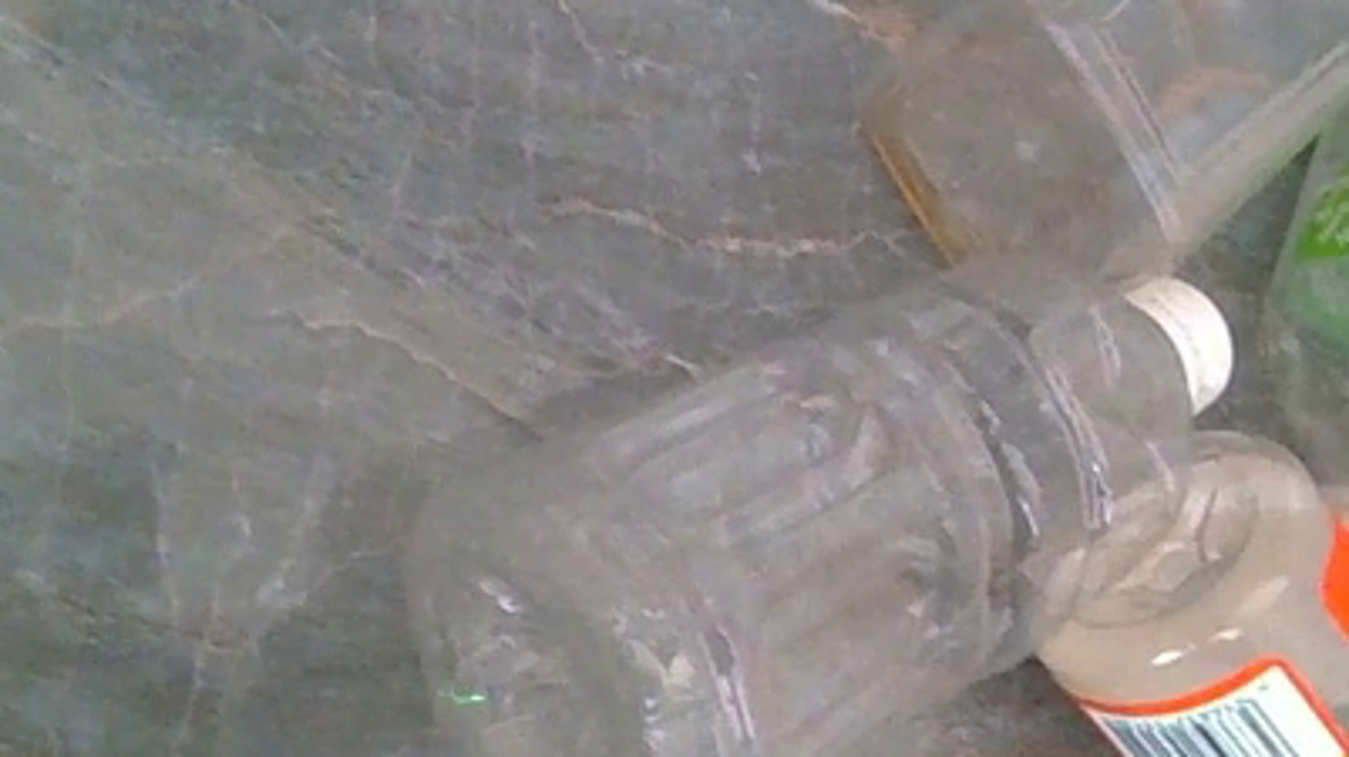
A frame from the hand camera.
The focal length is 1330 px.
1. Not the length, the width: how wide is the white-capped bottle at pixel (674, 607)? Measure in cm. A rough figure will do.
5 cm
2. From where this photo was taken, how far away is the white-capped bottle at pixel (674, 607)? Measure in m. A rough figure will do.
0.16 m
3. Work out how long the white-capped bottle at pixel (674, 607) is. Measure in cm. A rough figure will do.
13 cm
